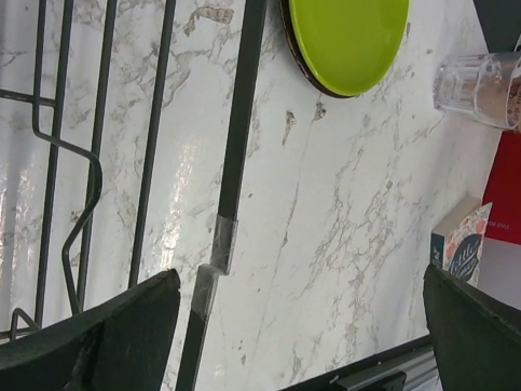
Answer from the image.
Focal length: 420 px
fingertip-to-plate @ <347, 8> distance ... 0.265 m
